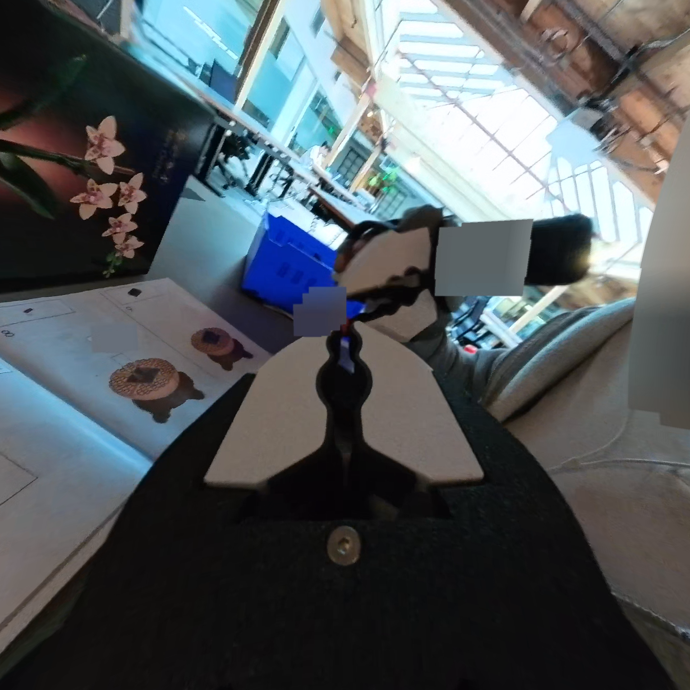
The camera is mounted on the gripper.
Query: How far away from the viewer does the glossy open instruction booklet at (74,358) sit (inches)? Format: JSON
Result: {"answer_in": 8.5}
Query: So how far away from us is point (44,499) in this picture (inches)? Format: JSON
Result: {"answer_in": 5.8}
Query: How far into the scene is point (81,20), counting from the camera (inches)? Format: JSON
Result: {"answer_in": 6.4}
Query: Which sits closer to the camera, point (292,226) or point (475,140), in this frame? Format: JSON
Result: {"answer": "point (292,226)"}
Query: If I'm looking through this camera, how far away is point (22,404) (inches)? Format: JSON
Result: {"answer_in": 6.7}
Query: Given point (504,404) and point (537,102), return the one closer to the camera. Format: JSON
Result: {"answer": "point (504,404)"}
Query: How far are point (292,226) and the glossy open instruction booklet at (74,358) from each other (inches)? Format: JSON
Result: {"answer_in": 17.9}
